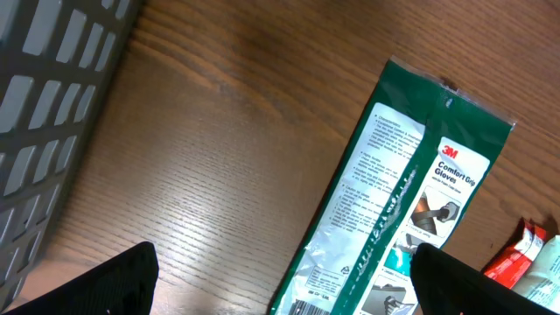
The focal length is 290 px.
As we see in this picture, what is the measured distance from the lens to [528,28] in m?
0.264

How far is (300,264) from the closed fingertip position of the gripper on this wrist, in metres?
0.178

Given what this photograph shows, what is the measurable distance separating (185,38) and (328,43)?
0.120 m

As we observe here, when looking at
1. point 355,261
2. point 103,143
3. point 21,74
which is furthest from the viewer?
point 355,261

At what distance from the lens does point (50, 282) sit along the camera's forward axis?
0.246 meters

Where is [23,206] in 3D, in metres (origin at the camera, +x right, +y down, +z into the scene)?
(-0.146, 0.027, 0.158)

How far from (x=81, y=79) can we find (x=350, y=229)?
23.3 centimetres

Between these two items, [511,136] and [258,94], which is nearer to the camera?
[258,94]

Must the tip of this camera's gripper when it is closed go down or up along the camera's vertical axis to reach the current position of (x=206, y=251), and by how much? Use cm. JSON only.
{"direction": "down", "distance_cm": 5.1}

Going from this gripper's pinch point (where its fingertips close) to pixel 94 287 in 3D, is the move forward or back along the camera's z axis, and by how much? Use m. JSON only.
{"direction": "back", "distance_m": 0.029}

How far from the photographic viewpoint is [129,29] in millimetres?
220

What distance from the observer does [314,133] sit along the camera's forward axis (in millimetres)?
254

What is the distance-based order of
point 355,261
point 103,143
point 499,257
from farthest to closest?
1. point 499,257
2. point 355,261
3. point 103,143

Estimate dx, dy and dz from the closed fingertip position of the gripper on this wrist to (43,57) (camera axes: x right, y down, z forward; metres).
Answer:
(-0.106, -0.079, 0.030)

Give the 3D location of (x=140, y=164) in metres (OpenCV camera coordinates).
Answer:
(-0.121, 0.005, 0.241)

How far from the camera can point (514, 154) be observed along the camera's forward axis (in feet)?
0.920

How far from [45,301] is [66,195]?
0.222m

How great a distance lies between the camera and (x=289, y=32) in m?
0.240

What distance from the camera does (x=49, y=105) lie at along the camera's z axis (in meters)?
0.145

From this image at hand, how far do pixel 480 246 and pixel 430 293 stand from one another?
10.69 inches

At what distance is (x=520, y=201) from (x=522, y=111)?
92 millimetres

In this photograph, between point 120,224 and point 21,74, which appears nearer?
point 21,74

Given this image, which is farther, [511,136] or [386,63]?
[511,136]

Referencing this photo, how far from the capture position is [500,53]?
264mm

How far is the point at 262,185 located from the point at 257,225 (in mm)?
38

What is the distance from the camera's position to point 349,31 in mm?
246

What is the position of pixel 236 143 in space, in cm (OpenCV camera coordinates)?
(-4.0, -1.3, 24.8)
